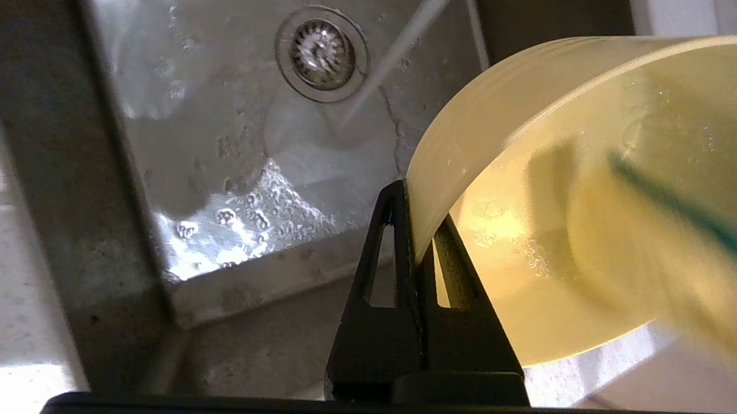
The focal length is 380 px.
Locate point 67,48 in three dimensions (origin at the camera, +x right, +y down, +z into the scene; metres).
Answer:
(-0.249, -0.135, 0.305)

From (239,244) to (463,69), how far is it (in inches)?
15.02

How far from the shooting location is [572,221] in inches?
6.72

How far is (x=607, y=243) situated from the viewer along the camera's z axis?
0.531ft

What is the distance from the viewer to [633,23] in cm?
36.5

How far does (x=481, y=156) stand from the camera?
0.086m

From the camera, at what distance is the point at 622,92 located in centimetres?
13.3

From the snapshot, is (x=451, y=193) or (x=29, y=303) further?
(x=29, y=303)

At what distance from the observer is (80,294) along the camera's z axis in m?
0.218

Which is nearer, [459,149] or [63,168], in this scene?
[459,149]

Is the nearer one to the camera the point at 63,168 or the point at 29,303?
the point at 29,303

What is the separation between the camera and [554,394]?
1.055 ft

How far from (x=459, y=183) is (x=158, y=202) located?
0.388 metres

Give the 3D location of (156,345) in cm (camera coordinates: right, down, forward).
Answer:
(-19.0, 12.0, 33.1)

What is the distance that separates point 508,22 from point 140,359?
543mm

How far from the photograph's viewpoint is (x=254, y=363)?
30.4cm

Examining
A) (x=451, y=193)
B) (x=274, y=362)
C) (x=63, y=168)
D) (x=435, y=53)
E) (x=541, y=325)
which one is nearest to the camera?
(x=451, y=193)

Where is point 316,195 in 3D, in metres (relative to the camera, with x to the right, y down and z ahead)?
(-0.064, -0.020, 0.453)

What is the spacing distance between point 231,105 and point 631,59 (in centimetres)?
41.1

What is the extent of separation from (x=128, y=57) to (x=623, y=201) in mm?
448

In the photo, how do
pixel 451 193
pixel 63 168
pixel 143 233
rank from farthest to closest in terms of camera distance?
pixel 143 233, pixel 63 168, pixel 451 193

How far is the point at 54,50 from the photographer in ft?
0.913

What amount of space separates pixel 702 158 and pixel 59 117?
1.174 ft
